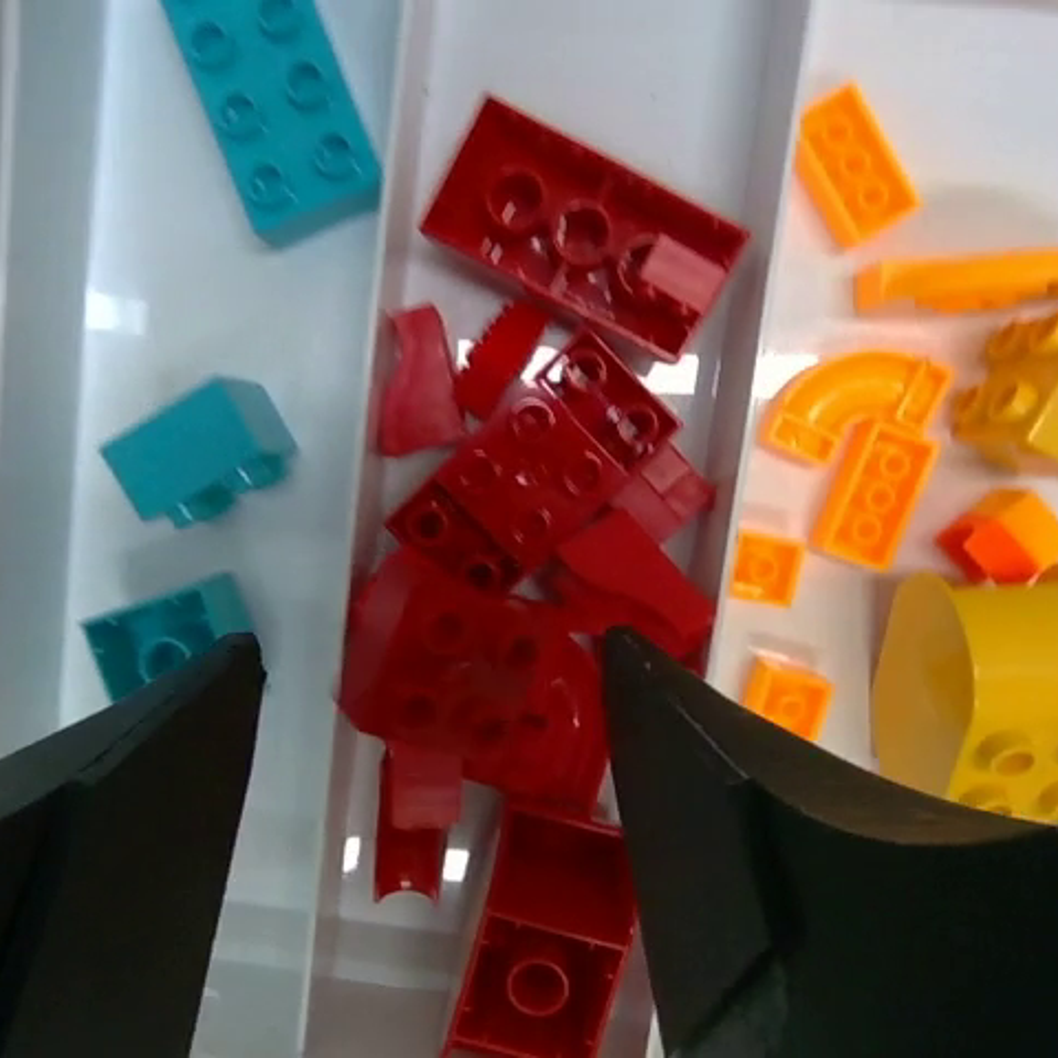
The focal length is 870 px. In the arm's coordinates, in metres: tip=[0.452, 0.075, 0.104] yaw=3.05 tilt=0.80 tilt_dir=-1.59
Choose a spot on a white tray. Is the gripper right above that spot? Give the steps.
White tray: pixel (139, 285)
Where the gripper would land: (449, 616)
Gap right in the image ≈ -0.079 m
Gap up in the image ≈ 0.078 m
Image right, in the arm's axes = (cos(yaw), sin(yaw)) = (cos(3.05), sin(3.05)) = (-0.996, 0.091)
Image up, in the arm's axes = (-sin(yaw), cos(yaw)) = (-0.091, -0.996)
Move = gap right × image right + gap up × image up = -0.079 × (-0.996, 0.091) + 0.078 × (-0.091, -0.996) = (0.072, -0.085) m
New position = tip + move = (0.452, 0.075) + (0.072, -0.085) = (0.524, -0.010) m
Length of the move = √(0.072² + (-0.085)²) = 0.111 m
Lined up (within 0.02 m)? 0.111 ≥ 0.02, so no
